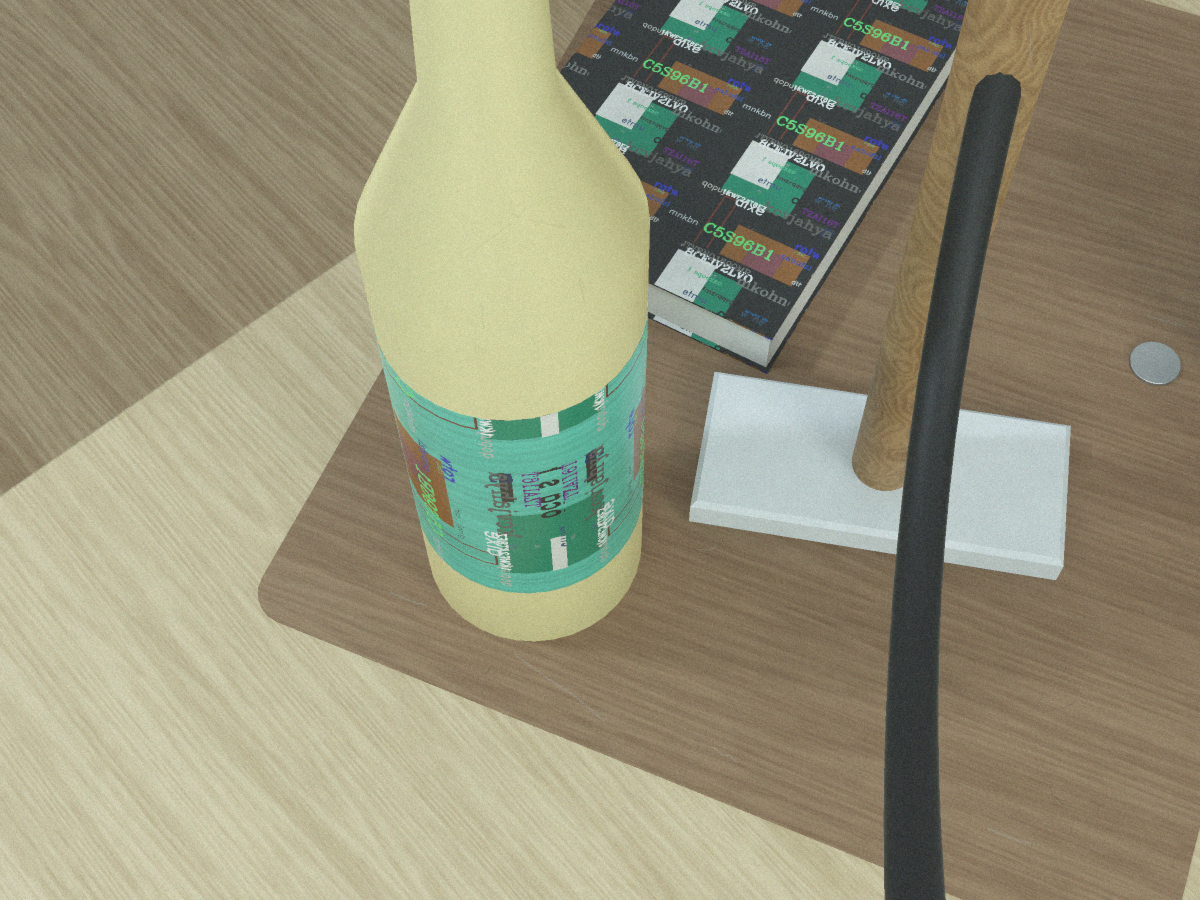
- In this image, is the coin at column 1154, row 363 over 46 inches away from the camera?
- no
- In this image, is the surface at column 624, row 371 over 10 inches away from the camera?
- yes
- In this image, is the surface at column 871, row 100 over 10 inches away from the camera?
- yes
